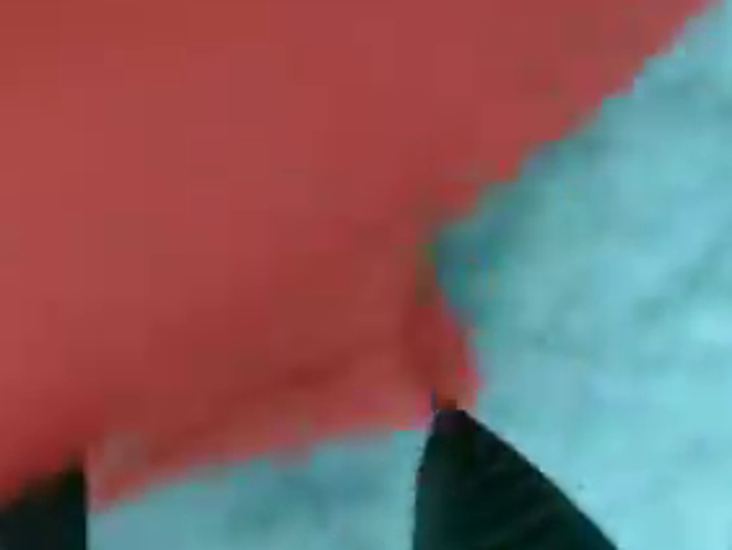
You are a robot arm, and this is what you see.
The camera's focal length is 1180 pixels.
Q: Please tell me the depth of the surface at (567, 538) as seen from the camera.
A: I'd say 4.4 in.
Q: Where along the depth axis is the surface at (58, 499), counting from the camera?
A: The surface at (58, 499) sits about 4.5 in away.
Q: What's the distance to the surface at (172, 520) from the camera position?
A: Its depth is about 6.4 in.
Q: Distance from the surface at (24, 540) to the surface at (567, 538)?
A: 1.9 in
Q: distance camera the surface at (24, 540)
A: 4.1 in or so.
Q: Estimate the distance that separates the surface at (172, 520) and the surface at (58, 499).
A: About 1.9 in apart.
